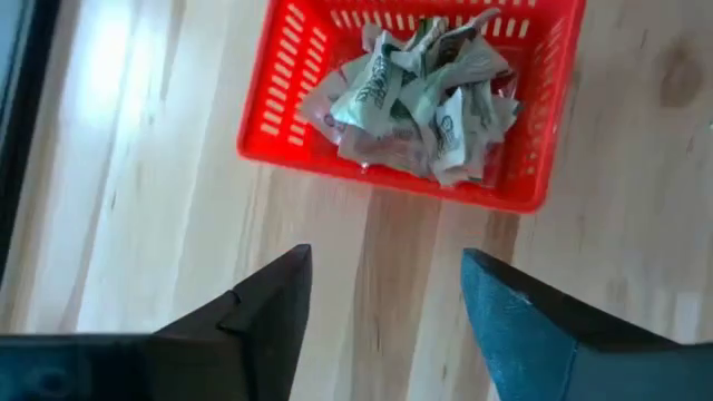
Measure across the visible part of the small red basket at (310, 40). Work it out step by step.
True size ≈ 15.2 cm
Edges: (259, 47), (561, 109)
Size in pixels = sqrt((561 - 259)^2 + (109 - 47)^2) = 308 px
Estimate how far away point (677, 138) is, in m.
0.181
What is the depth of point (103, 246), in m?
0.285
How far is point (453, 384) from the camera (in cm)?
20.2
